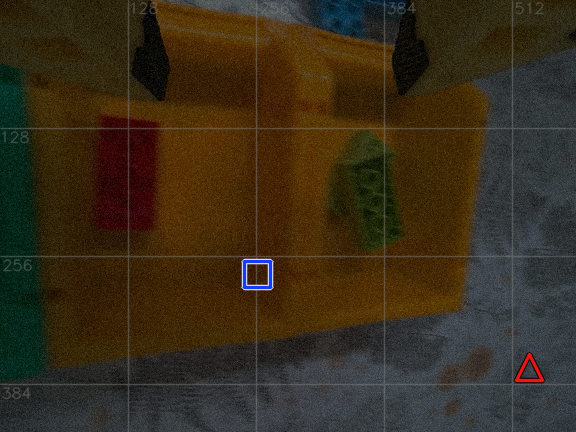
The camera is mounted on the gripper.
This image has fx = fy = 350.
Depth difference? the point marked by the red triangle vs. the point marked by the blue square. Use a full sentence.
Behind the point marked by the blue square, at a greater camera distance, sits the point marked by the red triangle, by 17.8 cm.
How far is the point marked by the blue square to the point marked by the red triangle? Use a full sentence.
The point marked by the blue square and the point marked by the red triangle are 37.9 cm apart.
